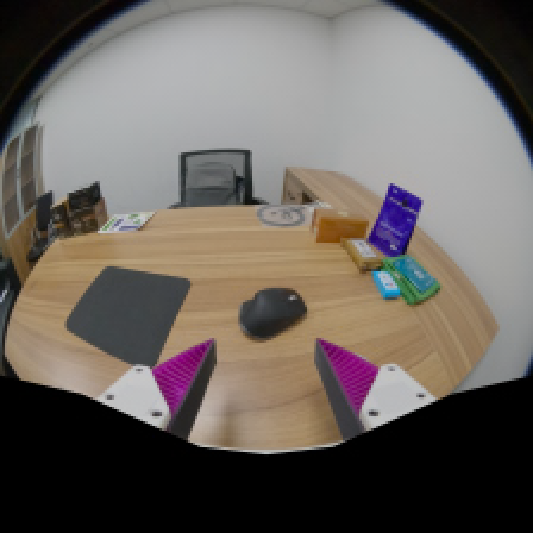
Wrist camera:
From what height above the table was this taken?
It's 0.284m up.
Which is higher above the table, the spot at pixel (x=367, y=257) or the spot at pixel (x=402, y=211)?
The spot at pixel (x=402, y=211) is higher.
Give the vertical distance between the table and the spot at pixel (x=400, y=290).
Its height is 0.017m.
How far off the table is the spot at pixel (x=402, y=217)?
Its height is 0.121m.
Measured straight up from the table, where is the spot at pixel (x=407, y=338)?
Its height is 0.000m.
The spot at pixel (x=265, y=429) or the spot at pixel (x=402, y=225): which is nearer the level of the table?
It's the spot at pixel (x=265, y=429).
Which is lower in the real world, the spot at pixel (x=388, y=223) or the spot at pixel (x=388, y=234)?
The spot at pixel (x=388, y=234) is lower.
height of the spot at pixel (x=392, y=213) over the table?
It's 0.116m up.
